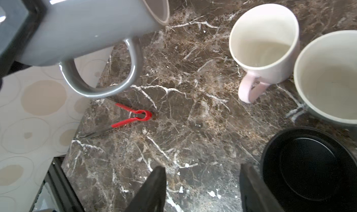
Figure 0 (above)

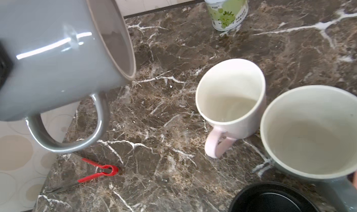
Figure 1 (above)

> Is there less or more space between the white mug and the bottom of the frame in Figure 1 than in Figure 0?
Less.
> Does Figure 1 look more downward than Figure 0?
No.
